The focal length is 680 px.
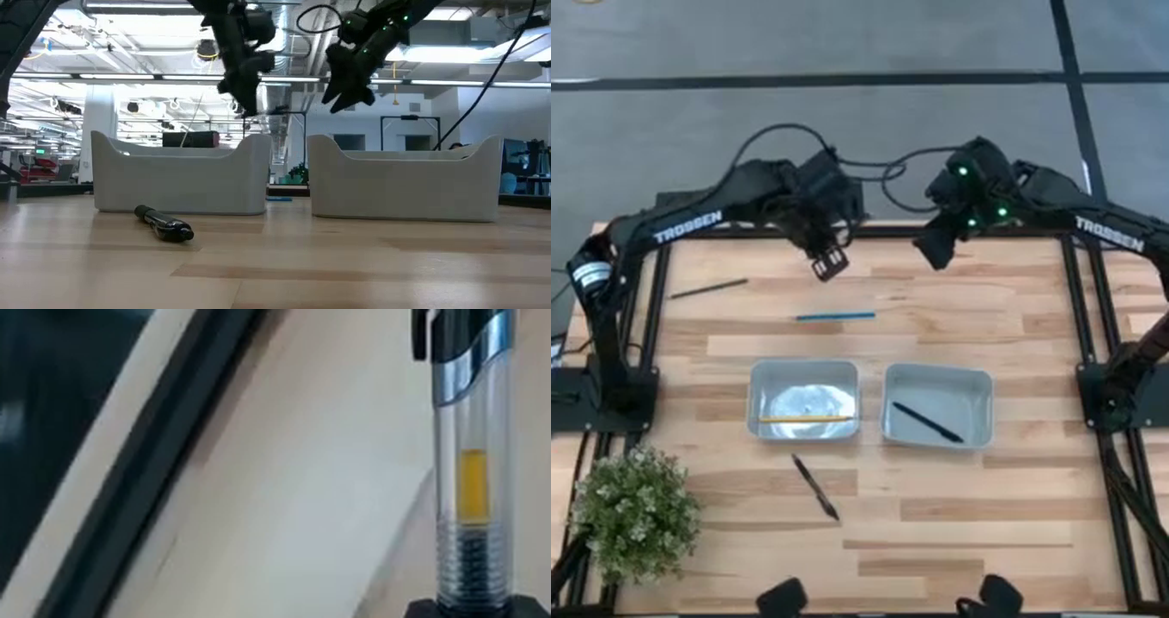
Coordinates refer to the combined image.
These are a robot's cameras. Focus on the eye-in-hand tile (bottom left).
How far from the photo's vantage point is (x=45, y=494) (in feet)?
2.06

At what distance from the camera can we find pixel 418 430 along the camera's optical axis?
28.2 cm

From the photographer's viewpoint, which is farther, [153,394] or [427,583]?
[153,394]

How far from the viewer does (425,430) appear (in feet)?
0.92

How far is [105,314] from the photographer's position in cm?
63.3

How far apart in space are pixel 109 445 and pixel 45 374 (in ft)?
1.20

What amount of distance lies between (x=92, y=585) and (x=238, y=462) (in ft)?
0.26

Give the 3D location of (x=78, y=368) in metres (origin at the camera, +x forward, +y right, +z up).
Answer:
(0.632, -0.164, 0.080)

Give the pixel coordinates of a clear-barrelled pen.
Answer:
[464,403]

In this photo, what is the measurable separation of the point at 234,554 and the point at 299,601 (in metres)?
0.04

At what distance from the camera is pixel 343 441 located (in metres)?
0.29

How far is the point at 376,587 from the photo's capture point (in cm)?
27.8

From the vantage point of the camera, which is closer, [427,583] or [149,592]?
[427,583]

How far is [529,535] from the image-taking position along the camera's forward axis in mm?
265

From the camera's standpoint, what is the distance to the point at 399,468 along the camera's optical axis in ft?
0.93

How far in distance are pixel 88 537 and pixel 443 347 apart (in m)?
0.24

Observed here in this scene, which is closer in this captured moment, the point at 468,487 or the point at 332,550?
the point at 468,487

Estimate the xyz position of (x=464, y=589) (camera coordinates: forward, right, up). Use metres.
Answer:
(0.092, 0.027, -0.018)
